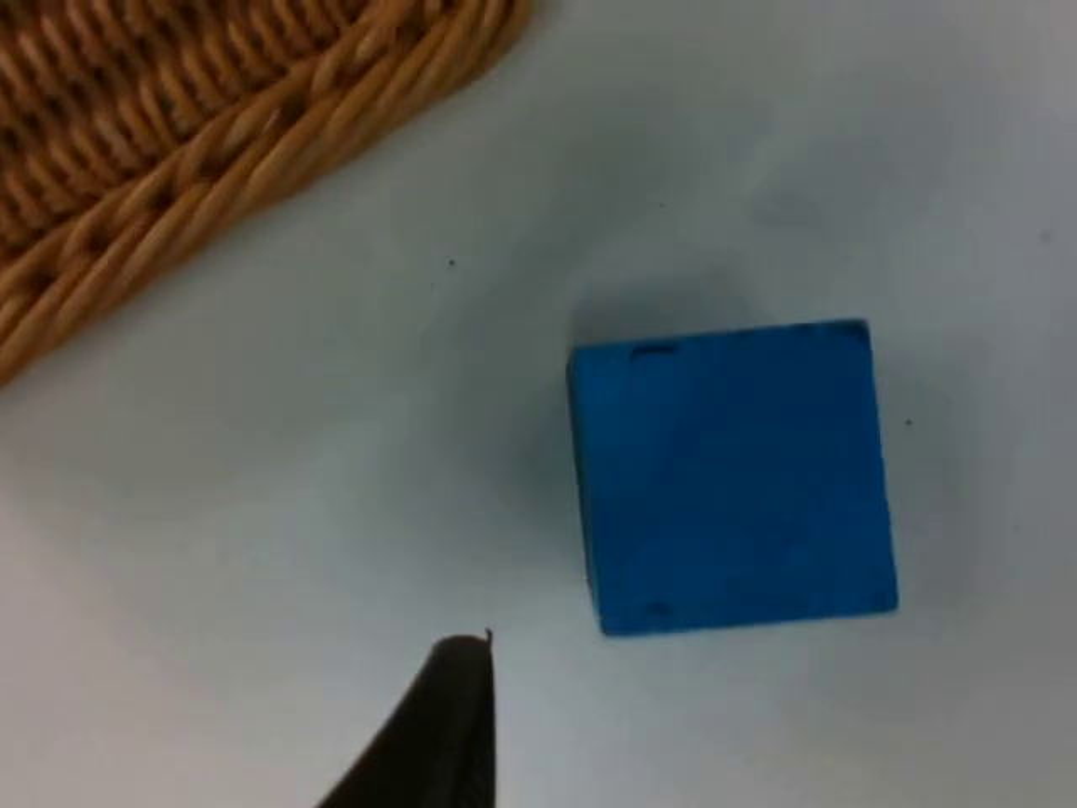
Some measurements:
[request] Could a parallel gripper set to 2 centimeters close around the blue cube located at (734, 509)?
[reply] No.
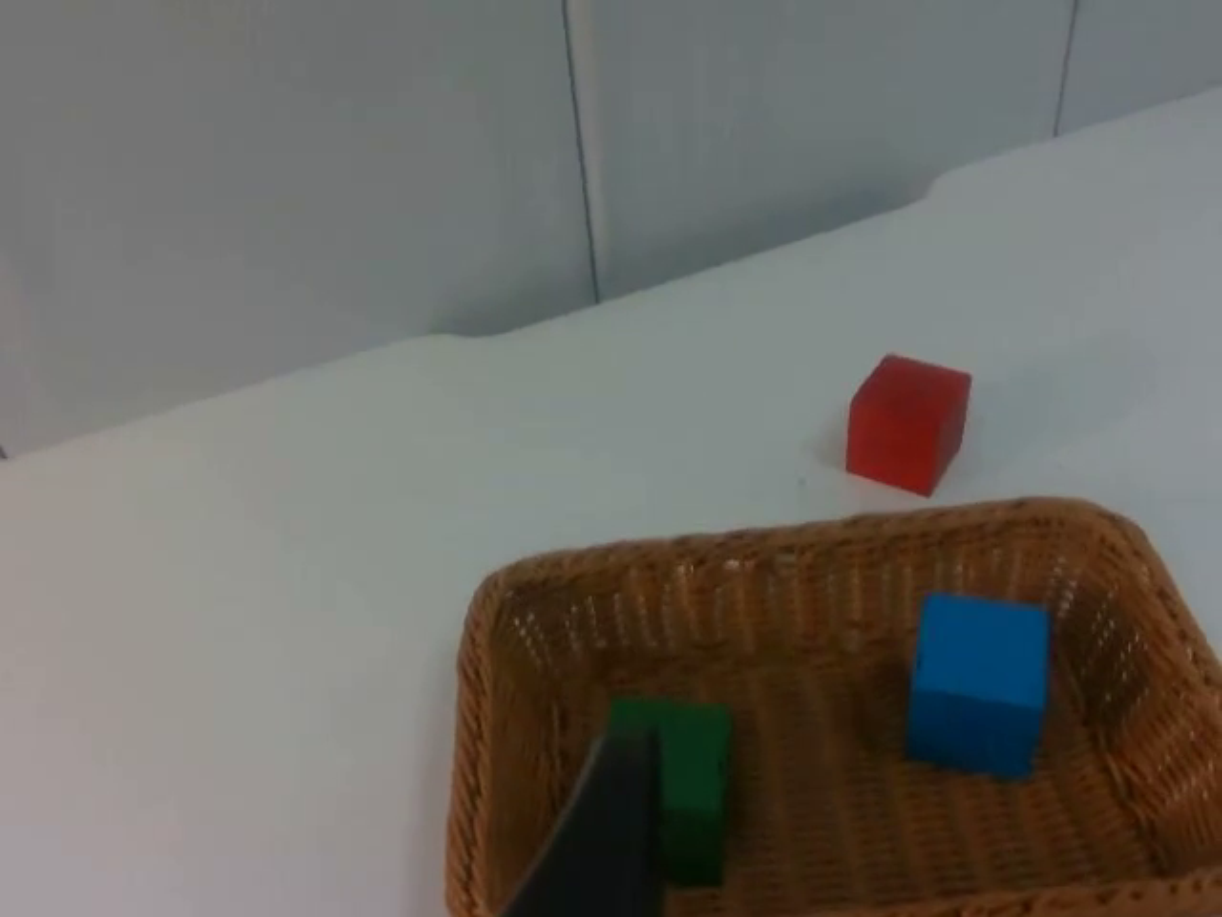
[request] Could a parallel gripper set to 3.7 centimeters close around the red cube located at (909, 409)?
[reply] No.
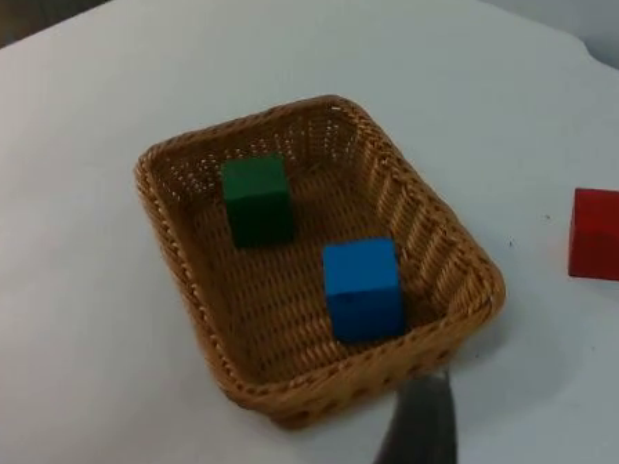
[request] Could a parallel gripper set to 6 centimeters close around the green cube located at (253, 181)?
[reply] Yes.
